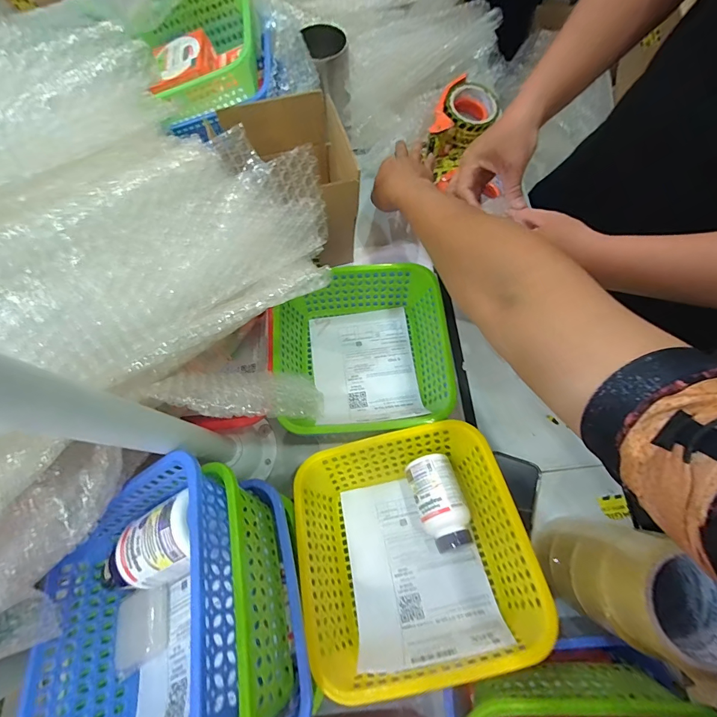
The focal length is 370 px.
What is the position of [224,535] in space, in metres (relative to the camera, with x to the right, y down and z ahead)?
(-0.115, 0.151, 0.313)

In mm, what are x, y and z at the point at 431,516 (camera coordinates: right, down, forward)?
(81, 175, 406)

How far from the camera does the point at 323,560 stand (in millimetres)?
404

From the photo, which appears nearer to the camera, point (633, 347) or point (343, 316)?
point (633, 347)

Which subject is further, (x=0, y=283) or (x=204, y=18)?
(x=204, y=18)

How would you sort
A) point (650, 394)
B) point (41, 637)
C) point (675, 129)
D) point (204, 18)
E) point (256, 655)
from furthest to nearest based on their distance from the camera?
point (204, 18) > point (675, 129) > point (41, 637) > point (256, 655) > point (650, 394)

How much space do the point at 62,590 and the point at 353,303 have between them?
1.550 feet

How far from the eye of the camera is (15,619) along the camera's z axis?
30.2 centimetres

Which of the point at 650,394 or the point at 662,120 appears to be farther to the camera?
the point at 662,120

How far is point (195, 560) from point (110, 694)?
0.716ft

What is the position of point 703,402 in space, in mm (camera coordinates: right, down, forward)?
(180, 23, 190)

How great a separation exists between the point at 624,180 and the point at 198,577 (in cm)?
79.5

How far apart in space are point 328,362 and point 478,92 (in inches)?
22.97

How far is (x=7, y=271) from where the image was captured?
0.795ft

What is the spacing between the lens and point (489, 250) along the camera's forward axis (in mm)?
321

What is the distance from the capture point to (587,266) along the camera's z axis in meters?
0.428

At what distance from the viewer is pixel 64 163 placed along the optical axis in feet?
0.973

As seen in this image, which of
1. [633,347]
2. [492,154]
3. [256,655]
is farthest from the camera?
[492,154]

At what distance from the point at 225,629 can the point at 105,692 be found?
193mm

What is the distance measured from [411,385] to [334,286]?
0.183 metres

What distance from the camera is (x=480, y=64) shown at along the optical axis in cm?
70.7

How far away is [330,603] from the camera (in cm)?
38.4

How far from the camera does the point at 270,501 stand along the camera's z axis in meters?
0.385
